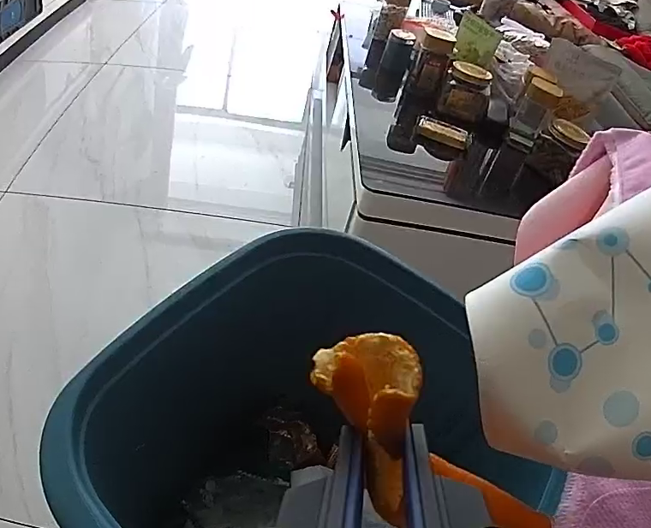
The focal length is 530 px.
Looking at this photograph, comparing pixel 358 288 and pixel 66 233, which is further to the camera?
pixel 66 233

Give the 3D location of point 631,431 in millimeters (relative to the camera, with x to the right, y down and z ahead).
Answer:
(77, 42, 112)

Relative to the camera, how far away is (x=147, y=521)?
9.32 inches

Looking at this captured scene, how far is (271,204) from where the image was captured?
4.322 feet

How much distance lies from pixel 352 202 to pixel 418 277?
56.6cm

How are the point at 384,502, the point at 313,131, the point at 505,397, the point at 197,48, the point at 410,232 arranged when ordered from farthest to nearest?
1. the point at 197,48
2. the point at 313,131
3. the point at 410,232
4. the point at 505,397
5. the point at 384,502

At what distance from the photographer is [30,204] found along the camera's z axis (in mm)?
1143

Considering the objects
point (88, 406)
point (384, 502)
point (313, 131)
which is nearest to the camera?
point (384, 502)

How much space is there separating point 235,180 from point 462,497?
4.344ft

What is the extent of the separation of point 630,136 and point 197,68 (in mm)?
1709

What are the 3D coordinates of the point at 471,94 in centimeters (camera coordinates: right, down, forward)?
(26.6, -32.1, 92.5)

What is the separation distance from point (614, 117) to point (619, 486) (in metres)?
1.900

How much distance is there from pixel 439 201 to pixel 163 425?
62.5cm

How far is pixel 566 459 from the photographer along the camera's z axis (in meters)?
0.121

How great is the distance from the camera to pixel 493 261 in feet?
2.675

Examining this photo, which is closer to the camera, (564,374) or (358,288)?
(564,374)

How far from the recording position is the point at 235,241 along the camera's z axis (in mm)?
1198

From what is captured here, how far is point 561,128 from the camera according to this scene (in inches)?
33.43

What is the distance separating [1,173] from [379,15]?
104.4cm

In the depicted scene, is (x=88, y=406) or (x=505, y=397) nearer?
(x=505, y=397)

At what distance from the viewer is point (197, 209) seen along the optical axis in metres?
1.249

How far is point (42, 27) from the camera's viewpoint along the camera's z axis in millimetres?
1766

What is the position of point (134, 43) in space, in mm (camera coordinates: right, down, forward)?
(-769, -878, 1864)
